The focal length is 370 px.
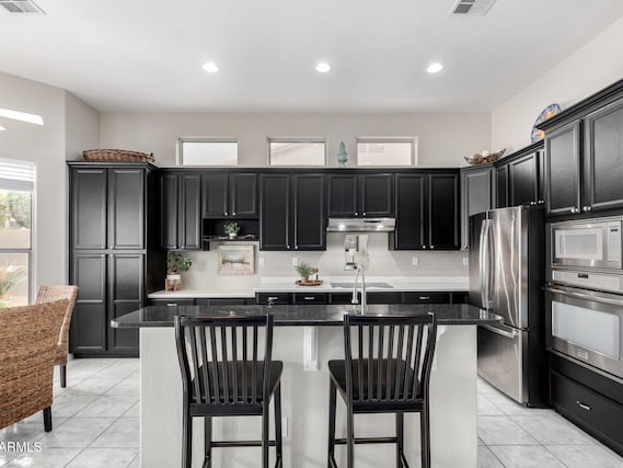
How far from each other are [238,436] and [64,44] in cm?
366

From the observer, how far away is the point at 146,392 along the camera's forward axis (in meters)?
2.22

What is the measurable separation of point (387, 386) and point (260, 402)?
0.62 m

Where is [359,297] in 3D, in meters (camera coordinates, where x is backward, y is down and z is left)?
(-4.60, 0.79, -0.60)

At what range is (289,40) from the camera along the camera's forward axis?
3275 millimetres

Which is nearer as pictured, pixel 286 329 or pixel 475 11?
pixel 286 329

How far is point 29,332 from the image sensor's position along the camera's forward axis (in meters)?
2.47

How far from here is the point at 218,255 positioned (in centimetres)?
508

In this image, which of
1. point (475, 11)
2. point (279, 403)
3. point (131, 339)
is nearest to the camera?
point (279, 403)

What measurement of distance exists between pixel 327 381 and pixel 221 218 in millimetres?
3106

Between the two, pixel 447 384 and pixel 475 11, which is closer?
pixel 447 384

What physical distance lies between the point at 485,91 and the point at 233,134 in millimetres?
3252

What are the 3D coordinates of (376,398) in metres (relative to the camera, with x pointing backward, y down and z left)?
(-1.80, 0.80, -0.32)

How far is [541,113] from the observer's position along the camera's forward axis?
3965 mm

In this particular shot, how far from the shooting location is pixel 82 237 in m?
4.49

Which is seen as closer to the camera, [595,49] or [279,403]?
[279,403]

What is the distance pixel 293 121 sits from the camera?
16.7ft

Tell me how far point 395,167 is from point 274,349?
11.1 ft

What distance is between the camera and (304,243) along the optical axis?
482 centimetres

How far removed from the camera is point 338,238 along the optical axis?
5.11 metres

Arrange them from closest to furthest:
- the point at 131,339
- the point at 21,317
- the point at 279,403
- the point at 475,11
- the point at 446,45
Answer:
1. the point at 279,403
2. the point at 21,317
3. the point at 475,11
4. the point at 446,45
5. the point at 131,339

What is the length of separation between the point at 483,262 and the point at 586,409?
149 cm

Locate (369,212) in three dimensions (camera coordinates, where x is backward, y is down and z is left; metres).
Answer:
(-4.81, -0.29, -0.76)
